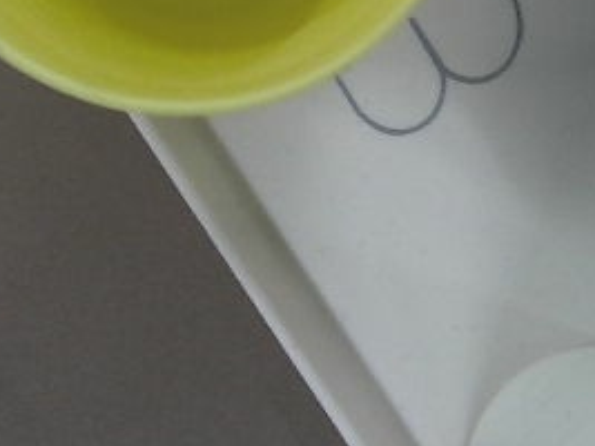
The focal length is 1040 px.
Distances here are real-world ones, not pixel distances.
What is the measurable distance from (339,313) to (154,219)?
4.4 centimetres

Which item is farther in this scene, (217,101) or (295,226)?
(295,226)

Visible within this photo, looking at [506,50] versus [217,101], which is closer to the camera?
[217,101]

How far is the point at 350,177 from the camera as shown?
0.22 metres

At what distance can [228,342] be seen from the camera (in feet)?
0.73

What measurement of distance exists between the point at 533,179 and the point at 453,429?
0.06 metres

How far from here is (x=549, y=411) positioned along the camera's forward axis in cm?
19.6

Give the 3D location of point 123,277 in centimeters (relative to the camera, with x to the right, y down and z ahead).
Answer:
(-3.6, 1.1, 21.9)

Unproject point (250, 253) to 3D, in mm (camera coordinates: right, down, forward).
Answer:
(-10, 6, 217)

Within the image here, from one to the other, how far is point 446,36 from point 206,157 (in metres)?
0.06

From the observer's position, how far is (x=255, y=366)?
0.22 m

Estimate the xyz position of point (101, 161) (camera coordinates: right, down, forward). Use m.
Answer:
(-0.041, -0.013, 0.216)

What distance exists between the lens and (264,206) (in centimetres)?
21.8

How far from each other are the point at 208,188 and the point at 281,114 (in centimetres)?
2.2

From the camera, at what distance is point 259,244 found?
0.716ft

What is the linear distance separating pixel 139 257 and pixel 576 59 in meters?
0.10

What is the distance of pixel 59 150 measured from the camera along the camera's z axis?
21.5 centimetres

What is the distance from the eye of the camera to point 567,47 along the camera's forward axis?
0.716 feet

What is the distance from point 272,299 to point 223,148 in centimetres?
3.3

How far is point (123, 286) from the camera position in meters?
0.22
